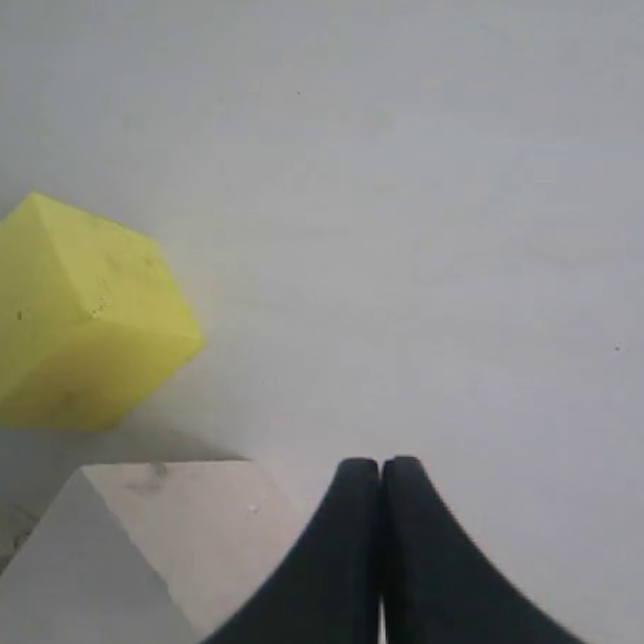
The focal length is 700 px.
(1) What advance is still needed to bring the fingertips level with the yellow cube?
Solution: 4.6 inches.
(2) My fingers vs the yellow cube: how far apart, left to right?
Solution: Left by 3.9 inches.
